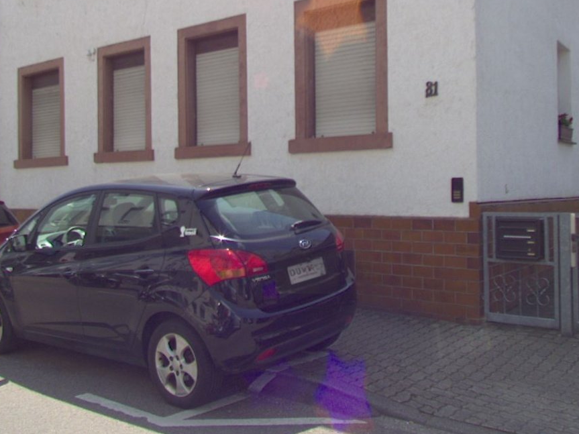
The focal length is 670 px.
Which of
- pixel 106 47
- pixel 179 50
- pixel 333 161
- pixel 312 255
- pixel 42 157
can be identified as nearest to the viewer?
pixel 312 255

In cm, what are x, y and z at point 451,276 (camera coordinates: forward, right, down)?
(701, 166, 58)

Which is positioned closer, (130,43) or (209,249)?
(209,249)

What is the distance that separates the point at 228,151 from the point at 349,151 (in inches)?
75.0

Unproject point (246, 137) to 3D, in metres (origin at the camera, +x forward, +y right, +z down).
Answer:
(8.79, -0.57, -1.02)

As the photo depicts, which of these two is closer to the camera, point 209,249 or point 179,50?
point 209,249

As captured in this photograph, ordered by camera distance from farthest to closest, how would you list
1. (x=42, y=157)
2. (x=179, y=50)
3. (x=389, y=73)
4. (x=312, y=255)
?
(x=42, y=157) > (x=179, y=50) > (x=389, y=73) > (x=312, y=255)

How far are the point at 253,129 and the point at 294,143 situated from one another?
0.76m

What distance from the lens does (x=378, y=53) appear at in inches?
295

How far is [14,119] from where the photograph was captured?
40.4 ft

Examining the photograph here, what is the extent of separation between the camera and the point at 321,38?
819 centimetres

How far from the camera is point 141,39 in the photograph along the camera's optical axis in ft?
32.7

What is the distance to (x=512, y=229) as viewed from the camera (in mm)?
6638

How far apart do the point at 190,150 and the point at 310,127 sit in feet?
6.62

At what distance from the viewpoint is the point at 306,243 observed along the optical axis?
4989 mm

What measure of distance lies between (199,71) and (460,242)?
4551mm

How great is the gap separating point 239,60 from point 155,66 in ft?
5.44

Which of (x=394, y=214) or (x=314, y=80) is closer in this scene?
(x=394, y=214)

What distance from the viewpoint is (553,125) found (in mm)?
9511

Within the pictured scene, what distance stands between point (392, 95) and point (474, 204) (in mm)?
1485

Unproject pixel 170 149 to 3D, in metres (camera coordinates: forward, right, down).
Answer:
(9.65, -1.74, -0.96)

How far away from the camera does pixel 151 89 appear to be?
388 inches

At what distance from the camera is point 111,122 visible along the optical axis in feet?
35.2
